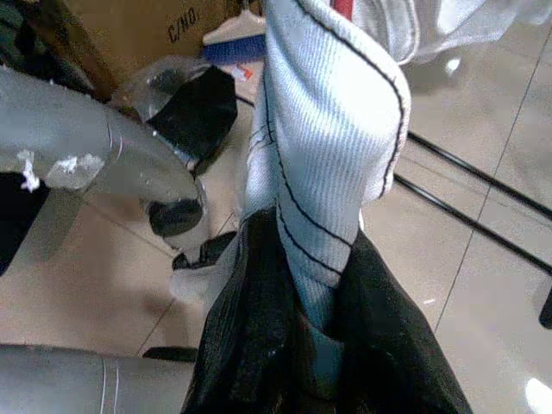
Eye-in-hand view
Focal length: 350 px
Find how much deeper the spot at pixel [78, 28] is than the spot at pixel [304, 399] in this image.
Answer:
~65.9 cm
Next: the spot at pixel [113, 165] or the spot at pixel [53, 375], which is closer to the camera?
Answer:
the spot at pixel [53, 375]
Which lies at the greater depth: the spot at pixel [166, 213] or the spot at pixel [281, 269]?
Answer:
the spot at pixel [166, 213]
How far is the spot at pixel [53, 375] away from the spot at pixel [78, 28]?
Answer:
~71.1 cm
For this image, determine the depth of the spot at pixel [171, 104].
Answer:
~87.1 cm
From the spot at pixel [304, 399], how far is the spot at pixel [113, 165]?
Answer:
~38.7 cm
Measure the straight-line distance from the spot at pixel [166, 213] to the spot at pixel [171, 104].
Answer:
~44.8 cm
